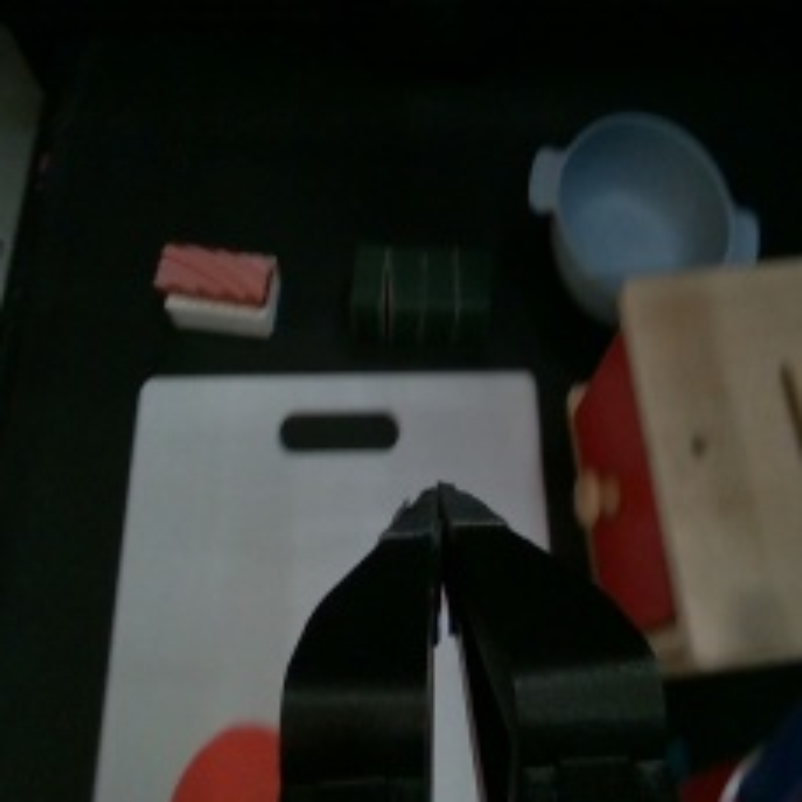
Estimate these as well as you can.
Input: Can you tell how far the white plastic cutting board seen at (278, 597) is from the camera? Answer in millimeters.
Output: 336 millimeters
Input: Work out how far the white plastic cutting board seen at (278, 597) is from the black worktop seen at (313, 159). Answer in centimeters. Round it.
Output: 26 centimeters
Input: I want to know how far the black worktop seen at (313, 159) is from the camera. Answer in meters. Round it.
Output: 0.43 meters
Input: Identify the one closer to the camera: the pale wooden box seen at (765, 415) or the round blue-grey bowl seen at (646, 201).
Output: The pale wooden box
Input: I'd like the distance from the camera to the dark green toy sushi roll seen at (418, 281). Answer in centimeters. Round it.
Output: 37 centimeters
